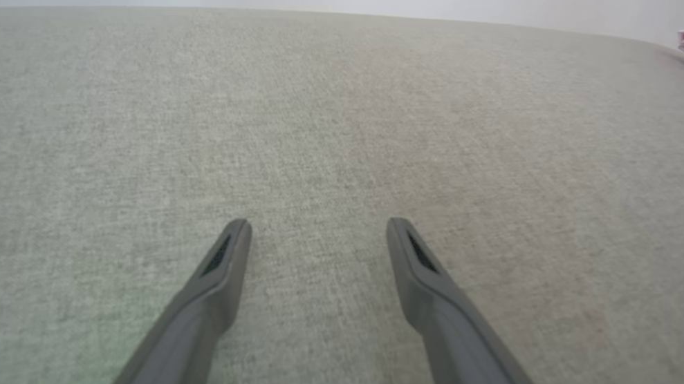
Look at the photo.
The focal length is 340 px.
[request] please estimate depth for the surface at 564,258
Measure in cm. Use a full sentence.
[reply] From the lens, the surface at 564,258 is about 12.2 cm away.
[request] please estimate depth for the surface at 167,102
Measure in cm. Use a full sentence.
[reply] From the lens, the surface at 167,102 is about 14.2 cm away.
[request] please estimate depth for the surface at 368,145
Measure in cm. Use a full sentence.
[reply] From the lens, the surface at 368,145 is about 14.7 cm away.
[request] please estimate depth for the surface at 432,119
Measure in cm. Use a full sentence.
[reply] From the lens, the surface at 432,119 is about 17.4 cm away.
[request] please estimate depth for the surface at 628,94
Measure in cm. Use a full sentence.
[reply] From the lens, the surface at 628,94 is about 24.5 cm away.
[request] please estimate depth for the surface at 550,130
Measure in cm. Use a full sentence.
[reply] From the lens, the surface at 550,130 is about 18.6 cm away.
